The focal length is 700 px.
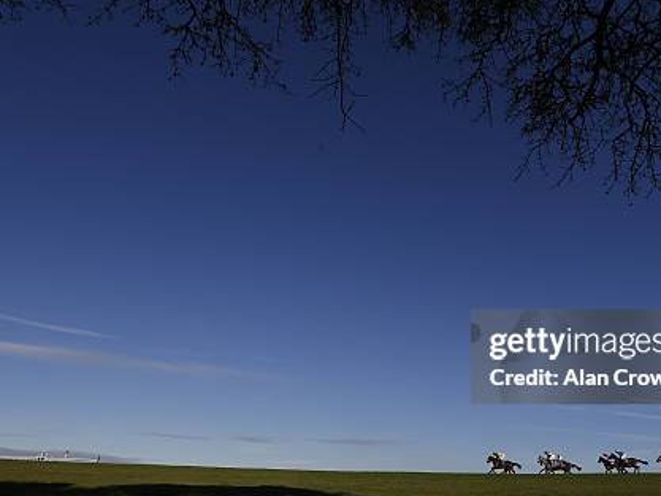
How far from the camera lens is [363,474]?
42.2 m

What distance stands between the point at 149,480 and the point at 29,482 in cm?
607

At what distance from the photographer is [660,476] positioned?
38507mm

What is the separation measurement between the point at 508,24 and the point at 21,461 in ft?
174

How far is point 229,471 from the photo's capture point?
1822 inches

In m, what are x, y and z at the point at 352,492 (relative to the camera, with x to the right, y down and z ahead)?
(0.77, 8.20, 23.58)

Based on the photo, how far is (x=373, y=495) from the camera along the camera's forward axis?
72.7ft

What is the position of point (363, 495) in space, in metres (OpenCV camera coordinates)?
(1.07, 7.78, 22.05)

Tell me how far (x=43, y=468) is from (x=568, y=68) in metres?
39.8

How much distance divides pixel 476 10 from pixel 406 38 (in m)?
0.73

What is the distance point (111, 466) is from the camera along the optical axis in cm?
4709

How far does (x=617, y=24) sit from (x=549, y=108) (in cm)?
105

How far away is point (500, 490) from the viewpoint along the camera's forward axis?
26690 mm

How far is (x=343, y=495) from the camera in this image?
843 inches

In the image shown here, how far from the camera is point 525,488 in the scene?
2809cm

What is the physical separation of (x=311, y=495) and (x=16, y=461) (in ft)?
124

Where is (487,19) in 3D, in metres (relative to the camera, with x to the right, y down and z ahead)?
(1.55, -2.25, 6.83)

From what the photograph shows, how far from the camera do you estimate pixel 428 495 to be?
2337 cm
